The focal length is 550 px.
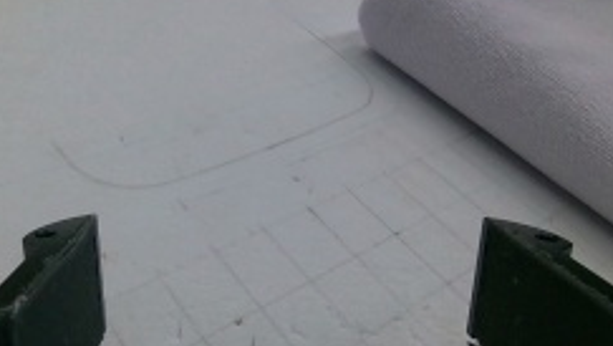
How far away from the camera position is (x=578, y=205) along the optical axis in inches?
9.03

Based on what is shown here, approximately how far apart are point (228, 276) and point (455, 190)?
0.100m

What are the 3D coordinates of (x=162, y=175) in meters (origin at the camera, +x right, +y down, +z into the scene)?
(-0.050, 0.001, 0.188)

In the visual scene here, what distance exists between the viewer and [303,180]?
203mm

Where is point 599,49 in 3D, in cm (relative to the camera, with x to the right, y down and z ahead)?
(11.7, -4.9, 24.3)

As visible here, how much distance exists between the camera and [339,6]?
0.318 metres

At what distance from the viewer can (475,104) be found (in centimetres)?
24.2

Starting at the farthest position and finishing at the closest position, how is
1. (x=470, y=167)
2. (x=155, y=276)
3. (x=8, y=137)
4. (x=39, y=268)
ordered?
(x=470, y=167) > (x=8, y=137) > (x=155, y=276) > (x=39, y=268)

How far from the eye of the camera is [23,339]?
0.063 metres

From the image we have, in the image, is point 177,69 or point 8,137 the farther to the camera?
point 177,69

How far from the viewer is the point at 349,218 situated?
0.635ft

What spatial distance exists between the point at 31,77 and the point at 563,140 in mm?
207

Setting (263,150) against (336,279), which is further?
(263,150)

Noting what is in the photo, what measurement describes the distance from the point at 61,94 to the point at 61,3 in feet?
0.245

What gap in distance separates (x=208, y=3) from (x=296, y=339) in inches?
7.76

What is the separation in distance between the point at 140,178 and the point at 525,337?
134 millimetres

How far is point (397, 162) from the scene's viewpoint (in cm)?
22.3

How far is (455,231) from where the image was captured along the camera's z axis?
20.1 cm

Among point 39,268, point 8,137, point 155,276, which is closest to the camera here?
point 39,268

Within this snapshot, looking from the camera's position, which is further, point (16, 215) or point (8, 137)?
point (8, 137)

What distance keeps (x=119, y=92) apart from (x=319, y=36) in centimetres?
11.2

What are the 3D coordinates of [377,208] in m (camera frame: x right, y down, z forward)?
(0.025, 0.013, 0.201)

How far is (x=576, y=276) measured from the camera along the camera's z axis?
8.2cm
